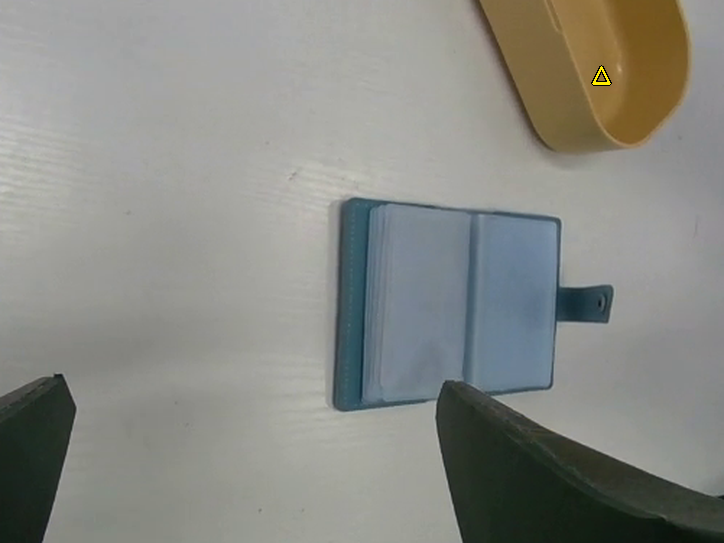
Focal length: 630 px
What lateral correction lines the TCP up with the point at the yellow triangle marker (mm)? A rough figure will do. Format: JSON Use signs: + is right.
{"right_mm": 204}
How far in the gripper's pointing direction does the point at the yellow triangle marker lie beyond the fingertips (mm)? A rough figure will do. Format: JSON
{"answer_mm": 283}
